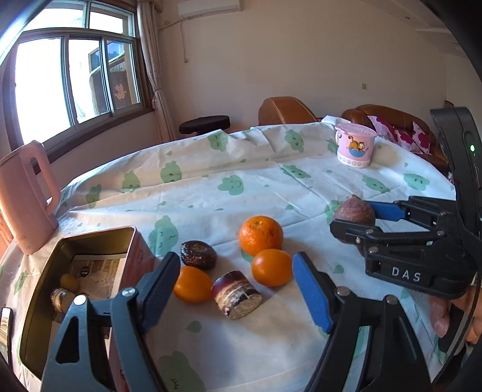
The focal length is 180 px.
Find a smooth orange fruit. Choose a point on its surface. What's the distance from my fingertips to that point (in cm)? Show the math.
Where the fingertips would meet: at (235, 254), depth ≈ 13.1 cm
Smooth orange fruit: at (260, 233), depth ≈ 17.6 cm
Ahead = object depth − fingertip depth = 17.6 − 13.1 = 4.5 cm
Right of the fingertips ≈ 2.4 cm
Down from the fingertips ≈ -0.8 cm
Total distance = √(ahead² + right² + down²) = √(4.5² + 2.4² + (-0.8)²) = 5.2 cm
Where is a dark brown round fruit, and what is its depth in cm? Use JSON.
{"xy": [199, 255], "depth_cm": 17.1}
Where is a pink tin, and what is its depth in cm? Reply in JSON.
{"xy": [355, 139], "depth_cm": 30.7}
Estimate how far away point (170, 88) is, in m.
2.007
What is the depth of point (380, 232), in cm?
10.2
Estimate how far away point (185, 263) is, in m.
0.170
